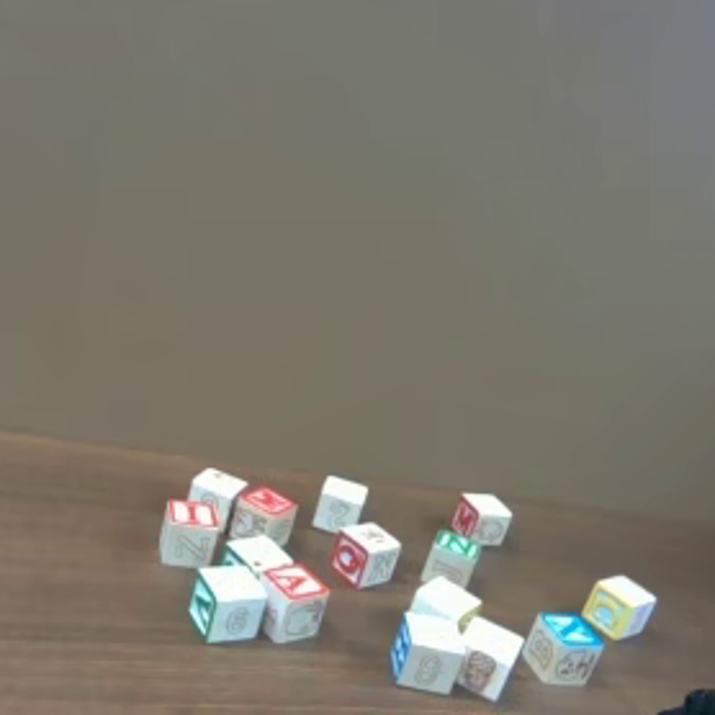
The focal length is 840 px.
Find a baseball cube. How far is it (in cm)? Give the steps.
Location: (561, 644)
Edge pixels: (530, 633), (594, 665)
Size in pixels = √((594 - 530)² + (665 - 633)²) = 72 px
Physical size ≈ 4.0 cm
Distance = focal length · physical size / size in pixels = 840 · 4.0 / 72 = 46.7 cm
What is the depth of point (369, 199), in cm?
60.1
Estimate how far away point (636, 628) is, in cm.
55.8
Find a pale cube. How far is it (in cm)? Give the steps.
Location: (430, 651)
Edge pixels: (417, 687), (439, 619)
Size in pixels = √((439 - 417)² + (687 - 619)²) = 71 px
Physical size ≈ 3.9 cm
Distance = focal length · physical size / size in pixels = 840 · 3.9 / 71 = 46.1 cm
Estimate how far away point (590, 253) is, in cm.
65.1
